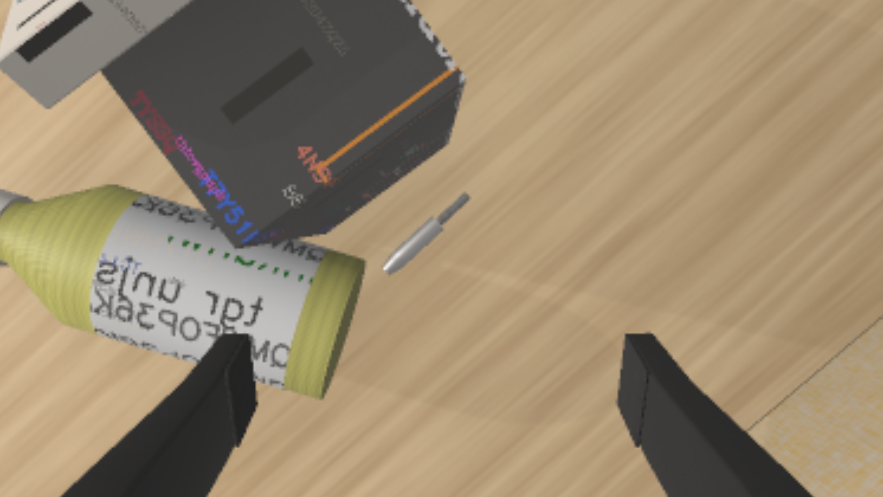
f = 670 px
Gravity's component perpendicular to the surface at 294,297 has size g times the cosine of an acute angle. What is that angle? 23°
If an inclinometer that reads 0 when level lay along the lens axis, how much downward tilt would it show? 87°
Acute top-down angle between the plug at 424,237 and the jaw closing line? 43°
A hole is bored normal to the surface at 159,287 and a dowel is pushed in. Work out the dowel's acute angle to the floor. 87°
